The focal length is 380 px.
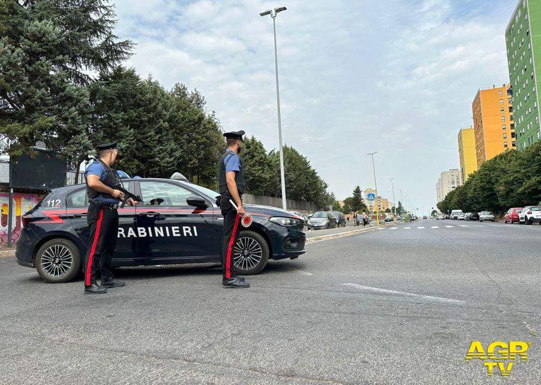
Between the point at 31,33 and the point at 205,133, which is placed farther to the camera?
the point at 205,133

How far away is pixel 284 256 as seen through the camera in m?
5.99

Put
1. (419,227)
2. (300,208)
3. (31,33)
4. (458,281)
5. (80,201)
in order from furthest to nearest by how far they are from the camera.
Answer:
(300,208) → (419,227) → (31,33) → (80,201) → (458,281)

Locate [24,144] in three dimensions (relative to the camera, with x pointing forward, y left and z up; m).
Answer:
(15.04, 9.76, 1.92)

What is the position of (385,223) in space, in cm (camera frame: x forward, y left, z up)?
(4941, -1492, -403)

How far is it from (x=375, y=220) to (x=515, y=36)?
1962 inches

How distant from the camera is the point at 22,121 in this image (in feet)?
58.2

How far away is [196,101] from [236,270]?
134ft

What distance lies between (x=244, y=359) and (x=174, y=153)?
91.8 ft

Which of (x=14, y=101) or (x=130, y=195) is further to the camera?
(x=14, y=101)

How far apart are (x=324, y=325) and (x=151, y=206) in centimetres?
372

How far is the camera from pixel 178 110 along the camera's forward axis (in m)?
34.9

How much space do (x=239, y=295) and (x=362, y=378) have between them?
2.34 metres

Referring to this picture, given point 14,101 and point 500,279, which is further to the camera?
point 14,101

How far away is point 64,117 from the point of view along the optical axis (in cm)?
1856

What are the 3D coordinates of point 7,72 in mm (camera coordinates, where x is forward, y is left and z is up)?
(16656, 11551, 5267)

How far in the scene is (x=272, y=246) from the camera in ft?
19.4

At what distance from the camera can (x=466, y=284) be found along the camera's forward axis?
4.69 m

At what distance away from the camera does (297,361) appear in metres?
2.34

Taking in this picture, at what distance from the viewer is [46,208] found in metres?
5.85

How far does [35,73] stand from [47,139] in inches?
125

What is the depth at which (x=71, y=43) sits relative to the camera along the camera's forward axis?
2030cm

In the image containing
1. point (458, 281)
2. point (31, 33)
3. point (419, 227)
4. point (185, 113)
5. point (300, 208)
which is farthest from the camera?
point (300, 208)
